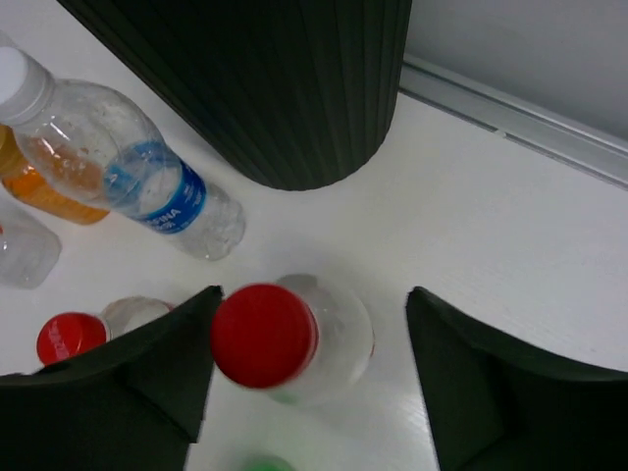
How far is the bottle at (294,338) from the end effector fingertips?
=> 3.8 cm
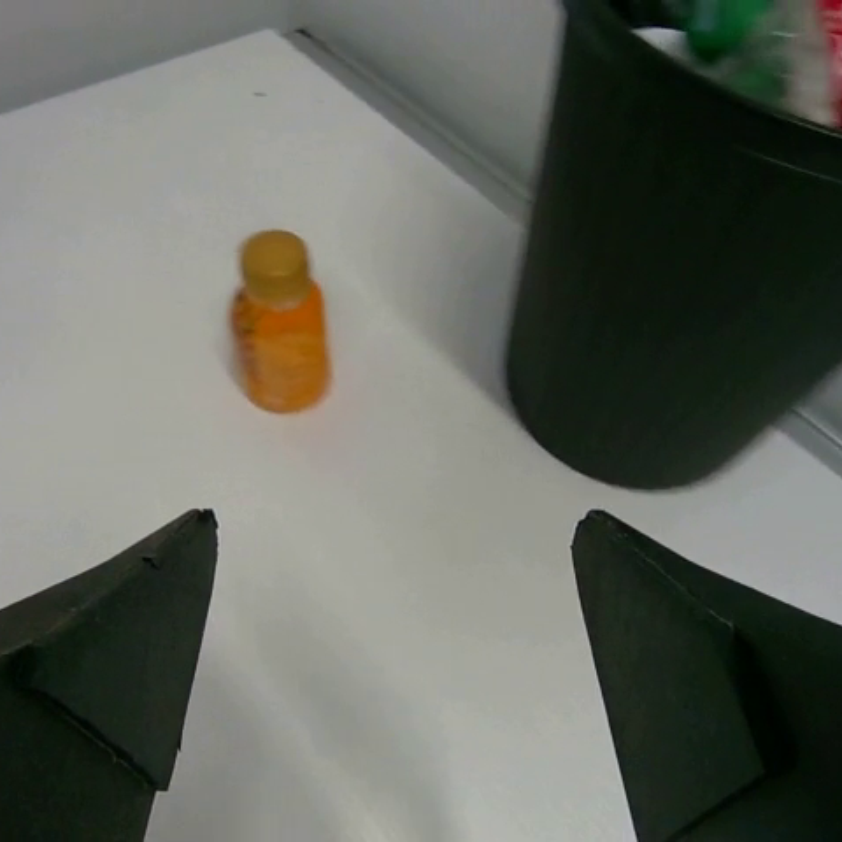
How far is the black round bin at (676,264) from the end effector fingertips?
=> 20.8 cm
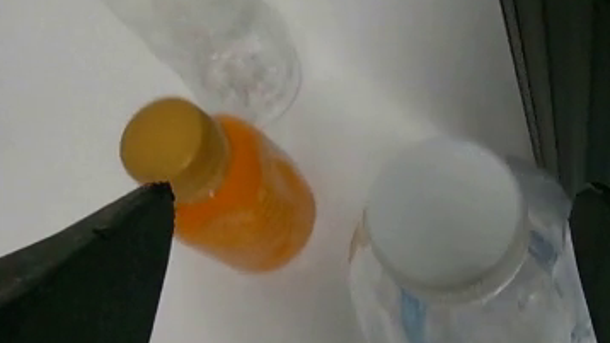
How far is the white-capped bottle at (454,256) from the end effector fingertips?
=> 2.9 cm
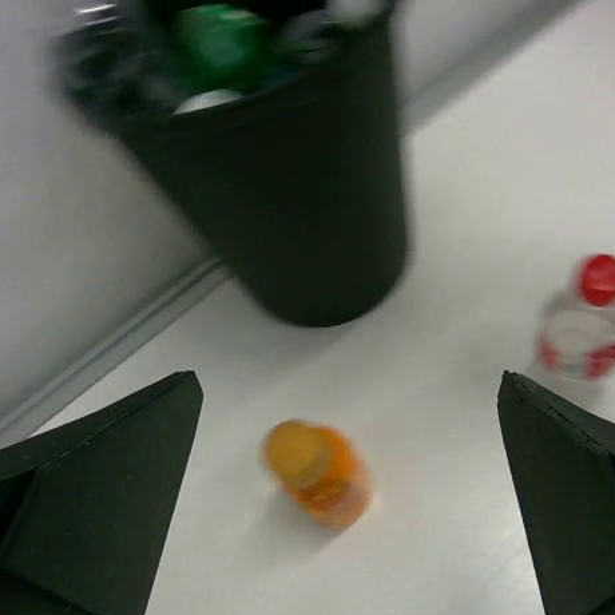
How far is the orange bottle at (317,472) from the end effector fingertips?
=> 20.5 cm
